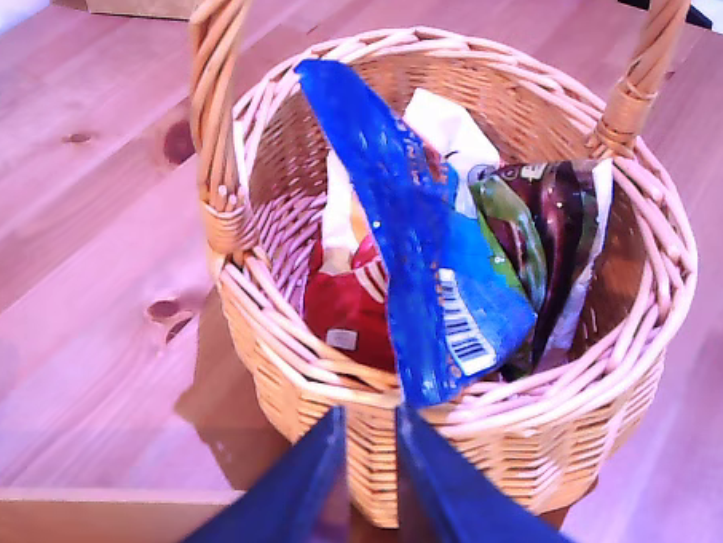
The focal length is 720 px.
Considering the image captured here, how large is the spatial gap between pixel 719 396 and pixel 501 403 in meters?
0.184

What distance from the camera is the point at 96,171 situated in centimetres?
48.0

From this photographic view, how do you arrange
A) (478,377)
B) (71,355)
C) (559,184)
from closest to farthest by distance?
(478,377) → (559,184) → (71,355)

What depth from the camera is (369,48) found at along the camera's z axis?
351mm

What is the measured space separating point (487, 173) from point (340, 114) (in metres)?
0.133

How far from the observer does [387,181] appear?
0.686ft

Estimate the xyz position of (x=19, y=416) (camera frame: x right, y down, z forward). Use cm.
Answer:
(-17.5, 7.4, 36.8)

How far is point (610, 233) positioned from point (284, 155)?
149mm

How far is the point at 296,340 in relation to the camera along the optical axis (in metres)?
0.248

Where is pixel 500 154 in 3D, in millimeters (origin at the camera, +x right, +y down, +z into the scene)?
(70, -59, 366)

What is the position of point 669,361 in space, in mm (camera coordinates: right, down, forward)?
(157, 46, 373)

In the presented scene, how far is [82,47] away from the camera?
569mm

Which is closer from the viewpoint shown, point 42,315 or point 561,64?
point 42,315

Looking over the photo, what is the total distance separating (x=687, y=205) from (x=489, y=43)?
0.580ft

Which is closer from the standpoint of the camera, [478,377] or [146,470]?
[478,377]

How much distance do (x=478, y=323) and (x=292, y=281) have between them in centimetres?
12.1

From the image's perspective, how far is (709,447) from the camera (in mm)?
344

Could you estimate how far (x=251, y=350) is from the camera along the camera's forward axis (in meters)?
0.275

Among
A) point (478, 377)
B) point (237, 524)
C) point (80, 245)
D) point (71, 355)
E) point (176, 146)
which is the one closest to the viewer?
point (237, 524)

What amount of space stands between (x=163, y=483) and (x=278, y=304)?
0.139 metres

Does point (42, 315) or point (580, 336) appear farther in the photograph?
point (42, 315)

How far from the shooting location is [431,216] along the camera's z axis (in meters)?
0.227

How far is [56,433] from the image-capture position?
1.184 ft
